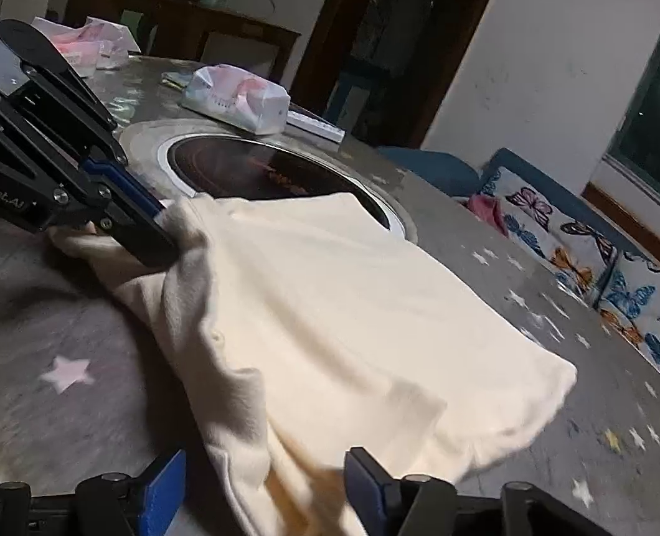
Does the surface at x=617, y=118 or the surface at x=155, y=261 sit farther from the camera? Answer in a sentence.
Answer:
That's the surface at x=617, y=118.
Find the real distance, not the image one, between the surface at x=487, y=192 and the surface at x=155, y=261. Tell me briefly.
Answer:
About 1.86 m, straight-line.
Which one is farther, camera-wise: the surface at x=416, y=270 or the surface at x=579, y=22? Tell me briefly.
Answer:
The surface at x=579, y=22, I'd say.
